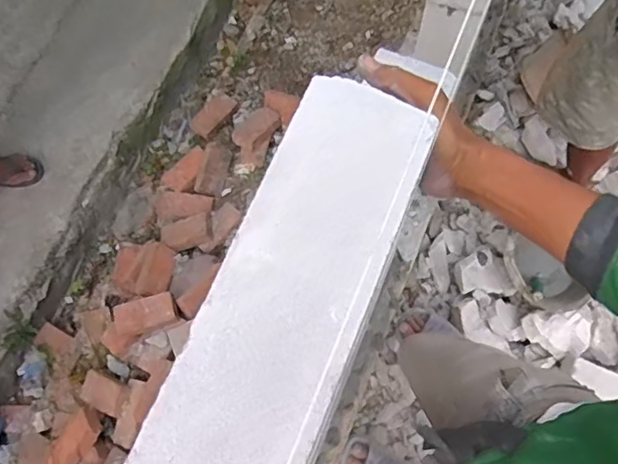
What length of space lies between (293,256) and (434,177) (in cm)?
17.8

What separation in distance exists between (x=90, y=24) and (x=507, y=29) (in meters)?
1.40

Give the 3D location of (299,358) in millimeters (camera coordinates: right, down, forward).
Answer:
(-6, 78, 344)

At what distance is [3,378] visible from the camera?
5.431ft

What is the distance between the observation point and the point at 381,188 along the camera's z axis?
0.38m

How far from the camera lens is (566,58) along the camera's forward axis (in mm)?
1125

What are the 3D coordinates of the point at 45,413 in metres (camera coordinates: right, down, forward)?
(-0.727, 0.503, 1.532)

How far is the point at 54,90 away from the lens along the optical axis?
6.114 feet

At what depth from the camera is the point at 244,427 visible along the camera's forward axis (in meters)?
0.33

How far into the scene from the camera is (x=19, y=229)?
1.69 metres

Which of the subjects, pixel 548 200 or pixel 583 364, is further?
pixel 583 364

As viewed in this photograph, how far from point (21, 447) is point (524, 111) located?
1685 millimetres

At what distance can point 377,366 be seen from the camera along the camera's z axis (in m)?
1.38

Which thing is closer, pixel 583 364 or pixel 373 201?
pixel 373 201

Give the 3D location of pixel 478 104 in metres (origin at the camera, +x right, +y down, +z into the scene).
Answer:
(0.494, -0.370, 1.618)

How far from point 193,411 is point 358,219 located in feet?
0.53

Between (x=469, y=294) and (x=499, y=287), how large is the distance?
89mm

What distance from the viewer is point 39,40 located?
6.371ft

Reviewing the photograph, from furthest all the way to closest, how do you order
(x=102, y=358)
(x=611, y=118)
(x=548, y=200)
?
1. (x=102, y=358)
2. (x=611, y=118)
3. (x=548, y=200)

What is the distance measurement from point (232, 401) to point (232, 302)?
0.201ft

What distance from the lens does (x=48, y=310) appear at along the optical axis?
1719 mm

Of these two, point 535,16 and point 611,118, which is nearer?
point 611,118

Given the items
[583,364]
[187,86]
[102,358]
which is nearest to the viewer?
[583,364]
